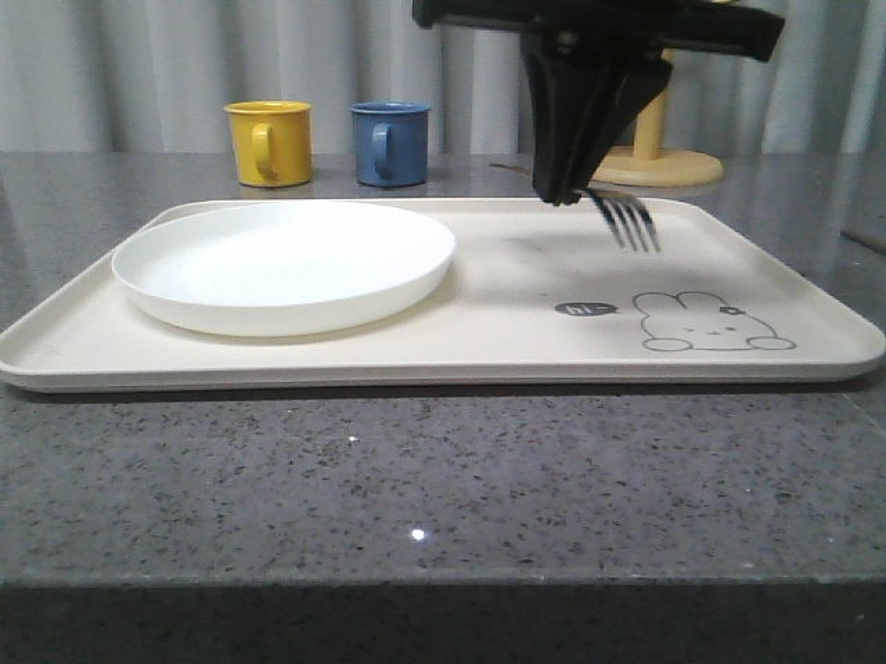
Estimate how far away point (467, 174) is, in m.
0.84
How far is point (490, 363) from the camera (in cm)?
26.5
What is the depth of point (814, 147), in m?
0.85
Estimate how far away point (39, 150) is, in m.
0.77
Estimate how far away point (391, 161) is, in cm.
59.9
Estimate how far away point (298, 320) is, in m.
0.30
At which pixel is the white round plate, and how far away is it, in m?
(175, 267), 0.405 m
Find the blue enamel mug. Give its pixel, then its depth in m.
(389, 134), 0.587 m
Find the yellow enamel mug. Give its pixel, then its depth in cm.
(270, 137), 58.6 cm
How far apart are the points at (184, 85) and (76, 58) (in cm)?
12.0
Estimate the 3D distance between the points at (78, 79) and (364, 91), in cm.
31.4
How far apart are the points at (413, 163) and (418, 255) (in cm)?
21.3
